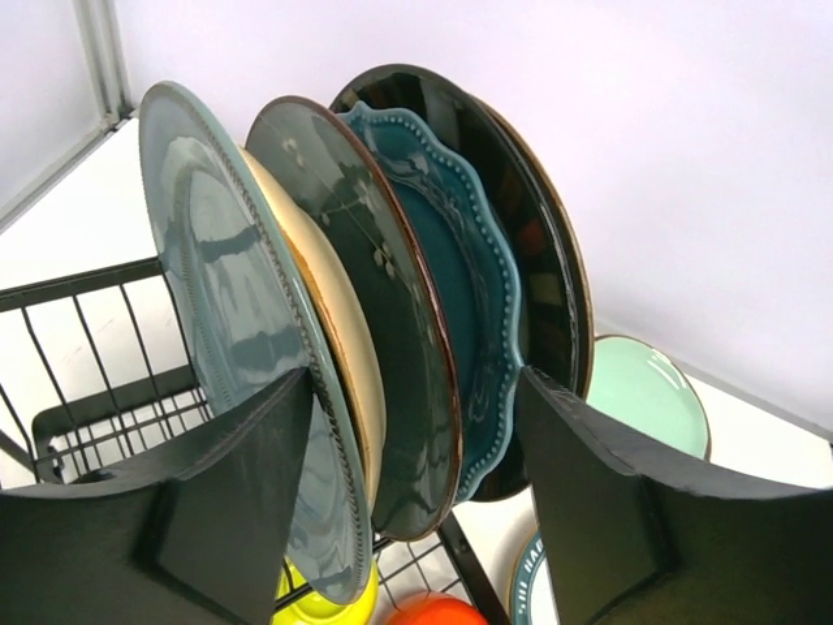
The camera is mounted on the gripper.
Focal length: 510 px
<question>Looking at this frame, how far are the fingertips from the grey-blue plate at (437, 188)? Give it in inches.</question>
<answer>3.7</answer>
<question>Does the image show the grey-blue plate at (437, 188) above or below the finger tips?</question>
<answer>above</answer>
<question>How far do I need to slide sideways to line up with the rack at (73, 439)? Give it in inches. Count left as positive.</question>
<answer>+12.0</answer>
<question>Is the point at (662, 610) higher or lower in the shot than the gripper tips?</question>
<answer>lower</answer>
